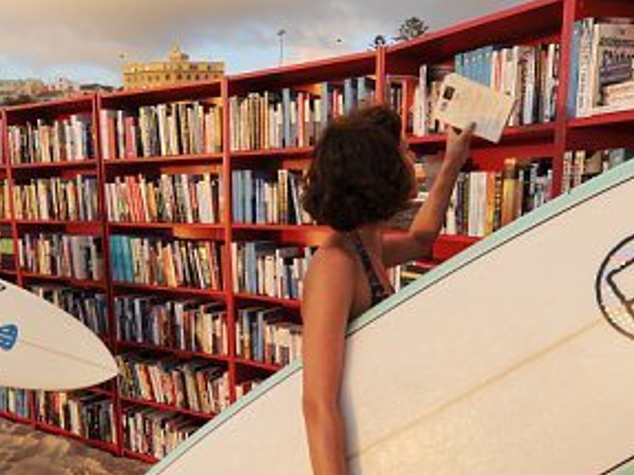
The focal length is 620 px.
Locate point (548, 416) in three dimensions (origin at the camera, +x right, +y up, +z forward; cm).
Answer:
(47, -36, 124)

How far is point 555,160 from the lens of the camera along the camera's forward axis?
177cm

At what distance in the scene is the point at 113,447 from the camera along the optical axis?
336 centimetres

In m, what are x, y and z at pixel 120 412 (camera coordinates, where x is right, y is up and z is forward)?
(-1.11, -0.99, 3.34)

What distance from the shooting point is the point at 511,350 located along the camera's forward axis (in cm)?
129

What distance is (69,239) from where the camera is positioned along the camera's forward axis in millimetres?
3539

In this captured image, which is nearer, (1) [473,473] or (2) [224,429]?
(1) [473,473]

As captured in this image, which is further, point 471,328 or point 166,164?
point 166,164

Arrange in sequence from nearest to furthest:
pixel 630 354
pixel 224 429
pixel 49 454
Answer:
pixel 630 354 → pixel 224 429 → pixel 49 454

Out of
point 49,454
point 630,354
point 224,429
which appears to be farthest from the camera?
point 49,454

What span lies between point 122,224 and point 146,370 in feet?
2.65

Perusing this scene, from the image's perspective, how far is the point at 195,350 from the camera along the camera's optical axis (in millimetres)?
3123

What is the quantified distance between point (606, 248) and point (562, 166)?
1.84 feet

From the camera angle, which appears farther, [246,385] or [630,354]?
[246,385]

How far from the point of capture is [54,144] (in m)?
3.63

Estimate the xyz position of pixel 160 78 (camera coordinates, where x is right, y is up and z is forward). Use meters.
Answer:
(-9.55, 9.43, 37.91)

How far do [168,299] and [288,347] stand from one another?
0.95 m

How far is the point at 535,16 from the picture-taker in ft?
6.12

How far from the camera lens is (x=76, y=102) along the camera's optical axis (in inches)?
134

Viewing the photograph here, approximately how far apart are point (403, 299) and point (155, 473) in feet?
3.04

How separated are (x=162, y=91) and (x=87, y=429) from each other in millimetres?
1949

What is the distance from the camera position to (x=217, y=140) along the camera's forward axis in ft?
9.71

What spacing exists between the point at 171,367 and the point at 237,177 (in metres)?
1.11
